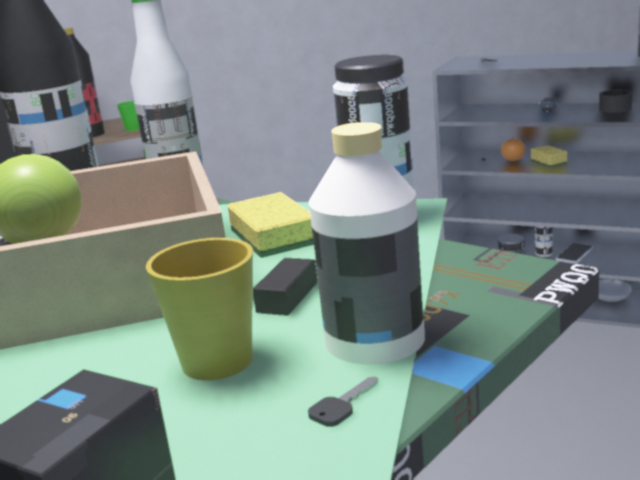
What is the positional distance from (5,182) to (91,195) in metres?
0.154

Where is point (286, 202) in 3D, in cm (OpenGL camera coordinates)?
(-3.2, 3.5, -74.7)

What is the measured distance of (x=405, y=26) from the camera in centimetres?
309.7

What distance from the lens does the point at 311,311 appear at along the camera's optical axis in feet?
1.926

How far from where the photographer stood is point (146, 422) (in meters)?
0.343

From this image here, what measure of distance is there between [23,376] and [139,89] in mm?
364

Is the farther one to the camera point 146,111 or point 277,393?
point 146,111

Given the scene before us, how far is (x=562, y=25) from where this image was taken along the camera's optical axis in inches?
131.21

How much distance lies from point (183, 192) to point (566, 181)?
2.039 m

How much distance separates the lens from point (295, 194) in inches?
124.34

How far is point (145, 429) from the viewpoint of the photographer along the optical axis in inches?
13.49

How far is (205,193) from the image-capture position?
63.6 cm

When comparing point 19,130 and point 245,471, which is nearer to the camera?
point 245,471

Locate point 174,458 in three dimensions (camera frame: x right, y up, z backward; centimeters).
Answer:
(-8.0, -12.0, -43.5)

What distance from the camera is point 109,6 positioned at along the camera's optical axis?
2.710 meters

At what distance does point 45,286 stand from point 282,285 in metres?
0.171
